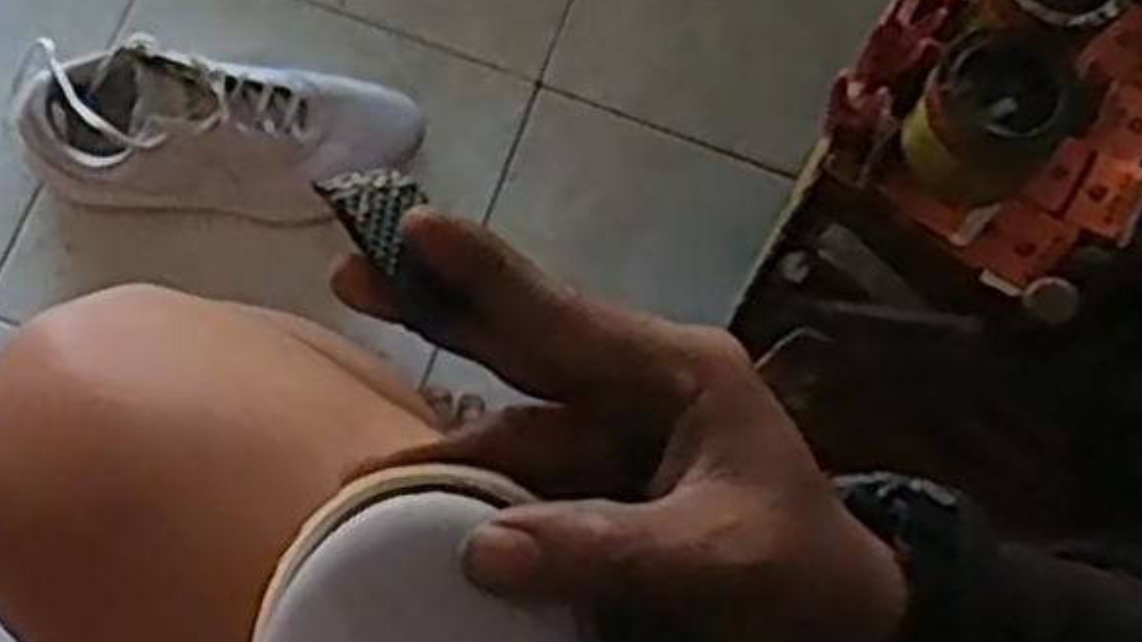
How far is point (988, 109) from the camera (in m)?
0.590
